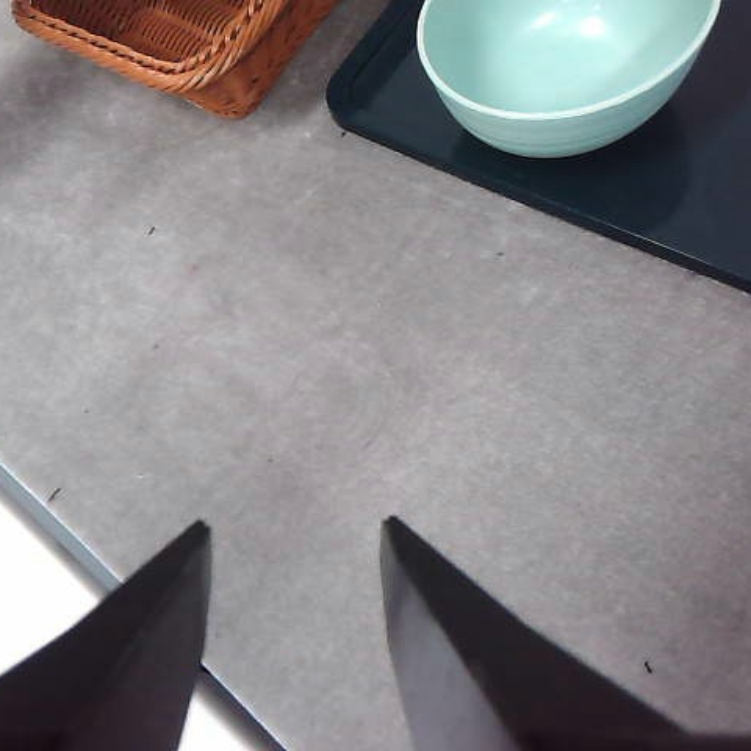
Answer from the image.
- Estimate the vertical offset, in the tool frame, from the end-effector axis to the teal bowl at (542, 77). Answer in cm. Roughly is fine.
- Up 8 cm.
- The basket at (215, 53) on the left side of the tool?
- Yes.
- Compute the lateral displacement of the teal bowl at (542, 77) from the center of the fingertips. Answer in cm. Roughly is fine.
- Right 12 cm.
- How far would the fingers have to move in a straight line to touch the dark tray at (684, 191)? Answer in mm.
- ~273 mm.
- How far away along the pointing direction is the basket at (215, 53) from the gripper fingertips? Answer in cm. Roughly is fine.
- ~28 cm.
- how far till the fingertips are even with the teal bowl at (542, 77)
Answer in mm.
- ~281 mm.
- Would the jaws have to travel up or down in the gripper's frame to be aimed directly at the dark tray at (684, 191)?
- Up.
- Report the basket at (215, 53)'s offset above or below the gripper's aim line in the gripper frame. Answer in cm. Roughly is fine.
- Up 9 cm.
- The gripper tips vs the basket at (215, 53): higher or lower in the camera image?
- Lower.
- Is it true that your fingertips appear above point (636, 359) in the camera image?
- No.
